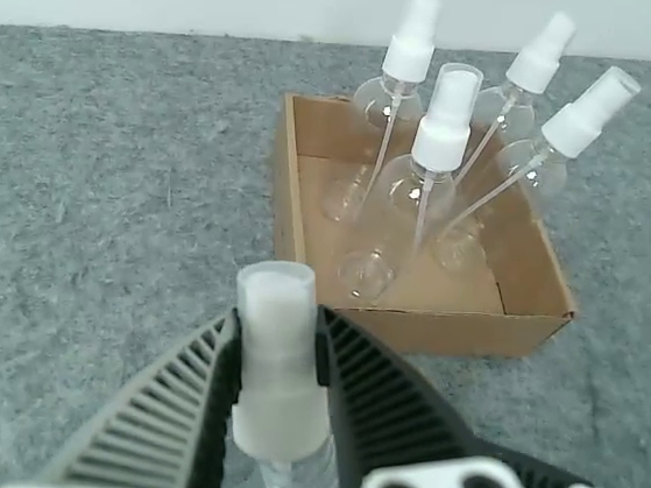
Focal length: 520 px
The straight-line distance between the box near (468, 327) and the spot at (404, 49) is 15 centimeters.
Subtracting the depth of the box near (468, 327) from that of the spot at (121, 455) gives -20 centimeters.
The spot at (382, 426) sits 9 centimeters from the camera.
